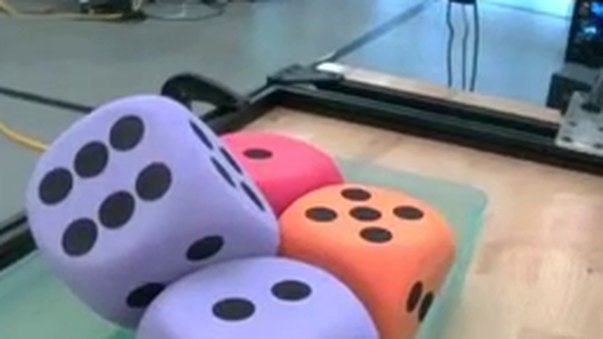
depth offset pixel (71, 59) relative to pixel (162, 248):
319.1cm
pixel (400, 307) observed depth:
37.2cm
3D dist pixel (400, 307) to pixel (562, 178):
35.6cm
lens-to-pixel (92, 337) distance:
40.7cm
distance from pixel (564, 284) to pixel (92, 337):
30.2cm
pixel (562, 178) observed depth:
66.8cm
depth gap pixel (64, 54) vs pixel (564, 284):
307.6cm
